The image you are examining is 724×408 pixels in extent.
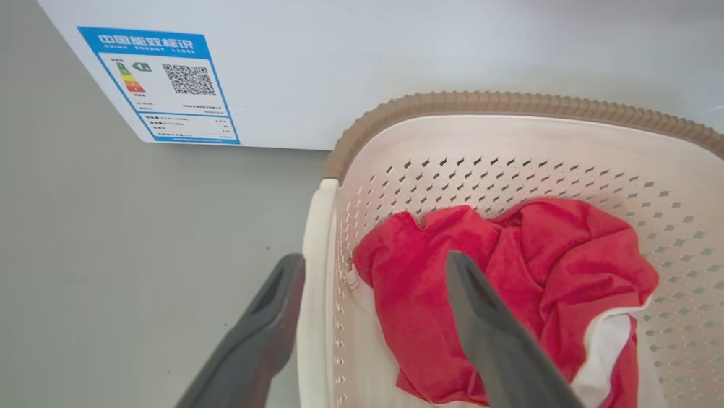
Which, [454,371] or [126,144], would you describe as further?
[126,144]

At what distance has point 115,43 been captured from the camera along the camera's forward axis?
209 mm

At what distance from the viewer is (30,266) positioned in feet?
0.902

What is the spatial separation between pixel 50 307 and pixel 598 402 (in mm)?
380

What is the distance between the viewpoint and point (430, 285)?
26.1cm

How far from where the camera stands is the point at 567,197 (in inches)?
10.78

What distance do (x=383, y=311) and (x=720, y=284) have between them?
0.798ft

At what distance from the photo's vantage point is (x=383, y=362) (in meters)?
0.260

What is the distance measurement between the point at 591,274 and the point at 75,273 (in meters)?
0.374

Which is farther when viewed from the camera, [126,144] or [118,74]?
[126,144]

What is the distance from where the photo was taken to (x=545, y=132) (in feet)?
0.736

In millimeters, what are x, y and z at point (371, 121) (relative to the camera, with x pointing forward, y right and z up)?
(198, 5, 45)

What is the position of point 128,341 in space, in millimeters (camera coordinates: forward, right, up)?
(258, -172, -101)

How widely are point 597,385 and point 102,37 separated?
340mm

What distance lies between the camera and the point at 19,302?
26.3 centimetres

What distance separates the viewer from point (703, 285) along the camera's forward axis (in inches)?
9.28

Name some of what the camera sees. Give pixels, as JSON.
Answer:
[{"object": "washing machine", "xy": [426, 41]}]
